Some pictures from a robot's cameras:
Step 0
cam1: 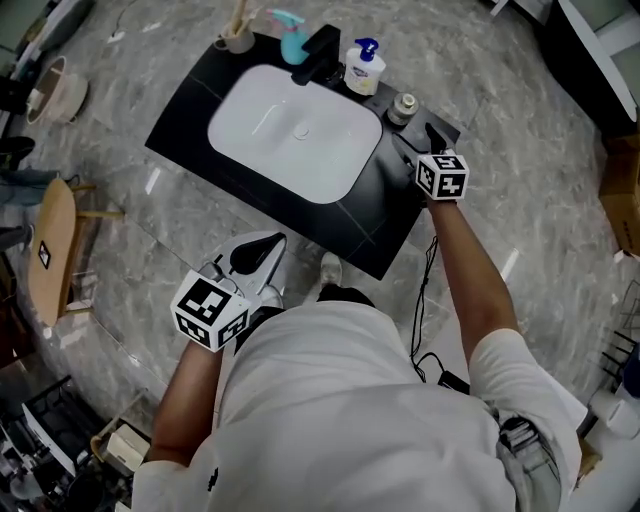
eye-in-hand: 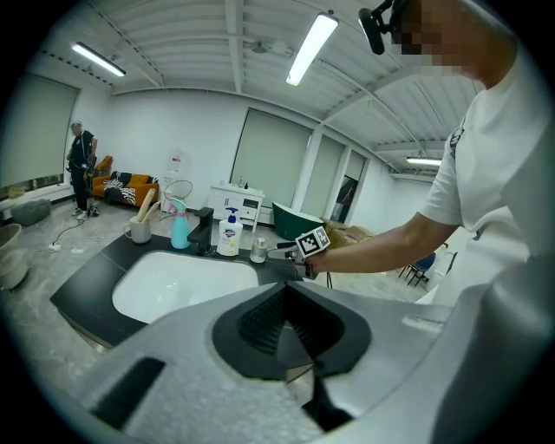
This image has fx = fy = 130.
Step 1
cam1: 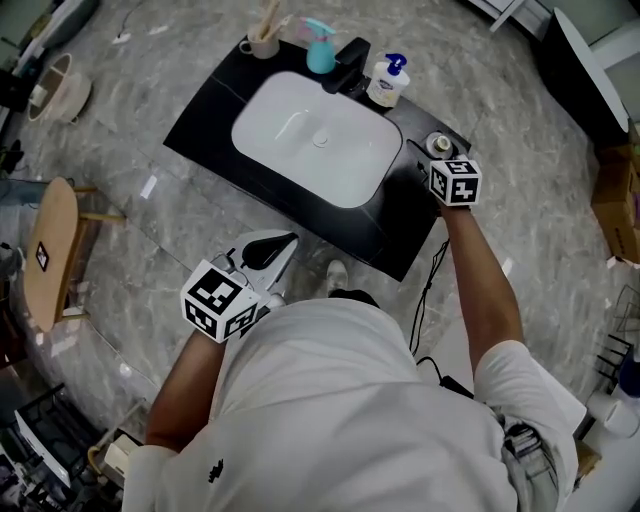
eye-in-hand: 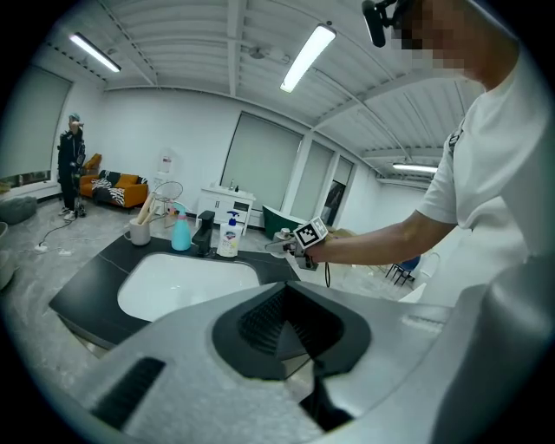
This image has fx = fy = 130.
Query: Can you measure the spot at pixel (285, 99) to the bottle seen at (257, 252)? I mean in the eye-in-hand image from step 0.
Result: 3.2 m
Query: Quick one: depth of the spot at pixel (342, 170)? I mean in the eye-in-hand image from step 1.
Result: 3.6 m
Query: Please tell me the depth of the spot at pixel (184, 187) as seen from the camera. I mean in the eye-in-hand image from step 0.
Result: 2.4 m
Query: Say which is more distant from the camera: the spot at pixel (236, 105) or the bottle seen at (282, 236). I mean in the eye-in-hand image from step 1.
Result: the spot at pixel (236, 105)
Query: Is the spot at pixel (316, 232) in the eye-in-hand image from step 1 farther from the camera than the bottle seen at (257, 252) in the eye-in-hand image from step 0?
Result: nope
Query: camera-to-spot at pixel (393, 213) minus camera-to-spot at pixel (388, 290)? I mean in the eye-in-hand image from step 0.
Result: 1.9 m
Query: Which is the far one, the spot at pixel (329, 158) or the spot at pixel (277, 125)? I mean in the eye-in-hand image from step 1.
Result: the spot at pixel (329, 158)
